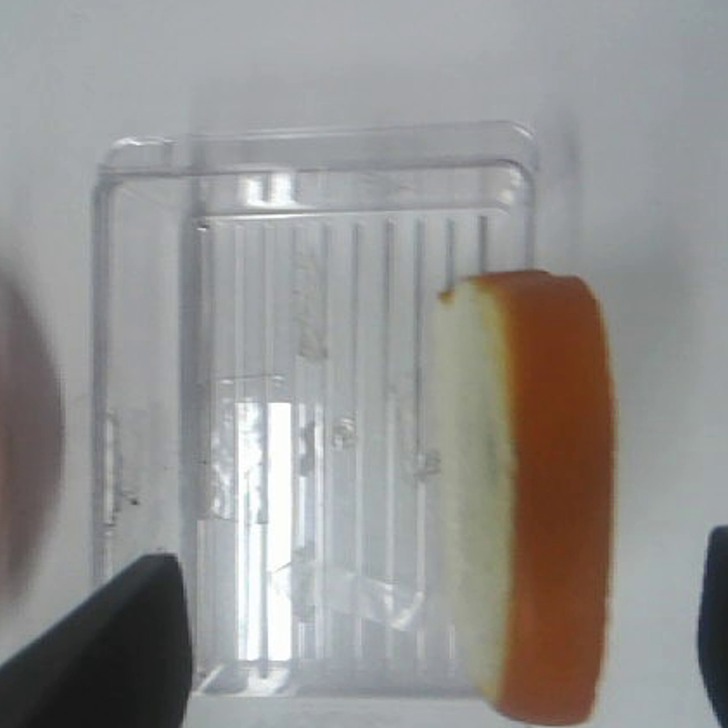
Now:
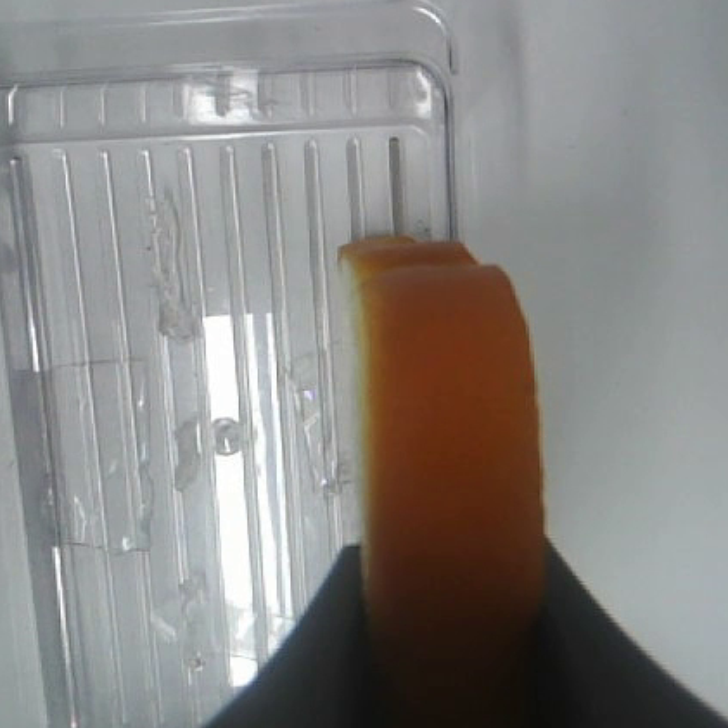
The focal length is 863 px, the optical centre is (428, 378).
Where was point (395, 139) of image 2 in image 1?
[483, 217]
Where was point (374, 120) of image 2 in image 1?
[468, 203]
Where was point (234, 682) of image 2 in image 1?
[331, 630]
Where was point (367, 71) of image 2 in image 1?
[463, 171]
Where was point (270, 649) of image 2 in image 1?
[363, 605]
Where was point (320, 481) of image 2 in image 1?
[410, 471]
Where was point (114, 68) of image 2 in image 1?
[282, 164]
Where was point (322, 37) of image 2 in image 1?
[432, 147]
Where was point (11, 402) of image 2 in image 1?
[181, 403]
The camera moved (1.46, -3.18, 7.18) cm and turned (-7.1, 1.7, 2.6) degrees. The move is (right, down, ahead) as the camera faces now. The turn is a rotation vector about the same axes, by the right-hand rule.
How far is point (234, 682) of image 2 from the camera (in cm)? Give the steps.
In image 1: (331, 630)
Lens distortion: small
With the camera's turn undone = (331, 630) rotated by (7.1, -1.7, -2.6) degrees = (317, 523)
Parallax in y = 523 − 682 = -159 px
Pixels from centre = 523 − 378 = 145 px
Depth = (focal length × move down − pixels from centre × move ahead) ÷ parallax = (863 × (-3.18) − 145 × 7.18) ÷ (-159) = (-2744.34 − 1041.1) ÷ (-159) = -3785.44 ÷ (-159) = 23.8 cm
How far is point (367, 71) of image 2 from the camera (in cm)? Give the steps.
In image 1: (463, 171)
Lens distortion: small
With the camera's turn undone = (463, 171) rotated by (7.1, -1.7, -2.6) degrees = (426, 53)
Parallax in x = 426 − 367 = 59 px
Pixels from centre = 426 − 428 = -2 px
Depth = (focal length × move right − pixels from centre × move ahead) ÷ parallax = (863 × 1.46 − (-2) × 7.18) ÷ 59 = (1259.98 − (-14.36)) ÷ 59 = 1274.34 ÷ 59 = 21.6 cm
